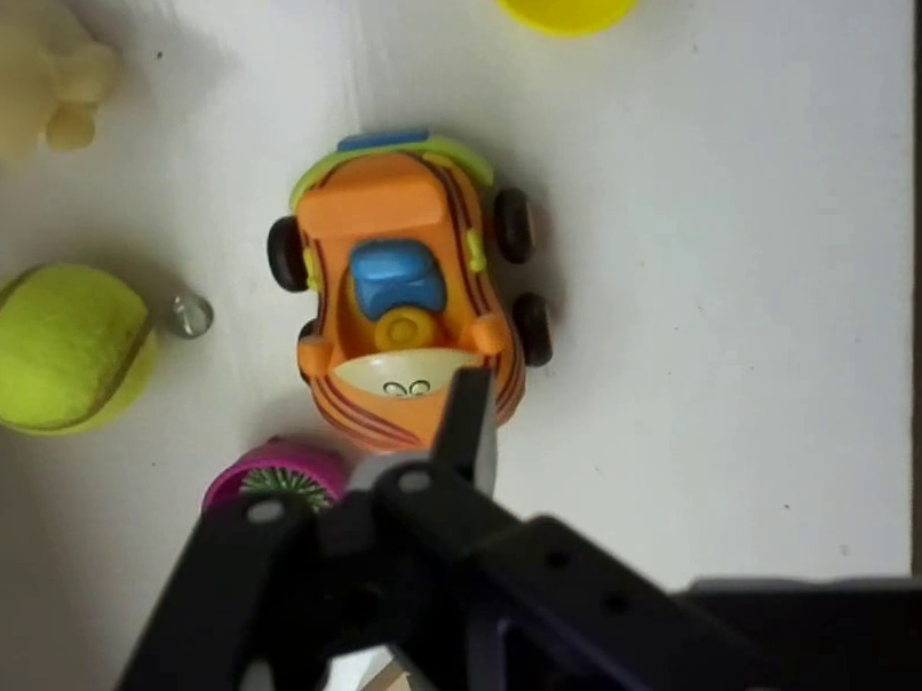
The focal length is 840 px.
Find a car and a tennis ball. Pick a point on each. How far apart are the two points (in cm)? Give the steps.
Car: at (381, 243), depth ≈ 27.7 cm
Tennis ball: at (55, 338), depth ≈ 28.7 cm
Gap in the image plane ≈ 11.8 cm
Depth gap = 28.7 − 27.7 = 1.0 cm
Total distance = √(gap in the image plane² + depth gap²) = √(11.8² + 1.0²) = 11.8 cm
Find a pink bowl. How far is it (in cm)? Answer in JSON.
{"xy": [289, 454], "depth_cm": 33.8}
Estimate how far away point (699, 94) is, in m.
0.32
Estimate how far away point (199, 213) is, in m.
0.33
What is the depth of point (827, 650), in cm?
8.6
